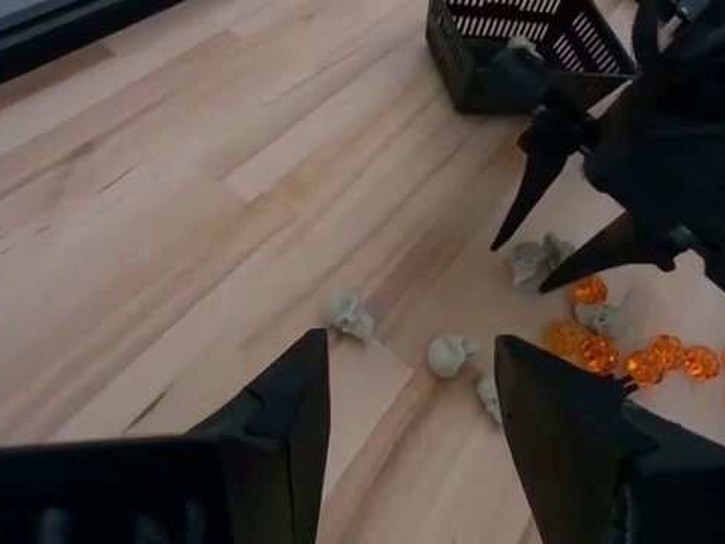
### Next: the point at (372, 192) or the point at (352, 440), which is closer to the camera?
point at (352, 440)

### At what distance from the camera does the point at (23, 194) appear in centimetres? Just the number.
27.1

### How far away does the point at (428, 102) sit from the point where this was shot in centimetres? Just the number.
37.9

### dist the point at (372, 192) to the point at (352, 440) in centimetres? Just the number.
15.8

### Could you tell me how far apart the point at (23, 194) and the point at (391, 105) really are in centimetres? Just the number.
24.0

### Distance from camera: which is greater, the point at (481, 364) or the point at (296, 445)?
point at (481, 364)

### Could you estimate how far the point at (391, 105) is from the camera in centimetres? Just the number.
36.8

